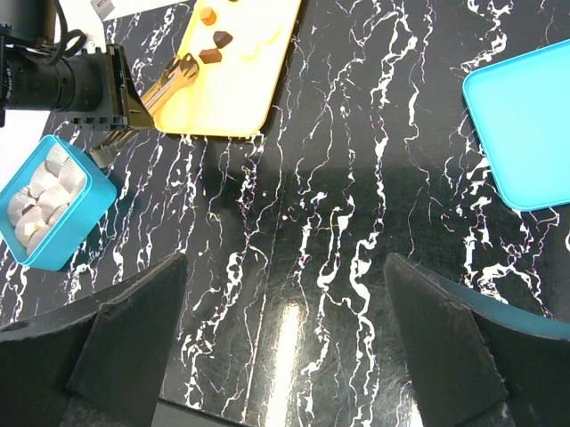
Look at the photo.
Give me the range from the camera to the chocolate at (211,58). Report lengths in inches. The chocolate at (211,58) sits about 23.6 in away.
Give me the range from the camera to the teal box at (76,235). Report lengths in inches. The teal box at (76,235) sits about 22.9 in away.
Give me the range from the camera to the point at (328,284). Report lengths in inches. The point at (328,284) sits about 16.6 in away.
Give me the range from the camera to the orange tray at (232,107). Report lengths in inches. The orange tray at (232,107) sits about 22.0 in away.
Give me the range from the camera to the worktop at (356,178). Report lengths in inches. The worktop at (356,178) sits about 17.7 in away.
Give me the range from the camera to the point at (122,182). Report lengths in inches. The point at (122,182) sits about 23.8 in away.
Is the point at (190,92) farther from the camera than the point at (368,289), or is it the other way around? The point at (190,92) is the more distant one.
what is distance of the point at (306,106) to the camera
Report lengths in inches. Estimated at 20.1 in.
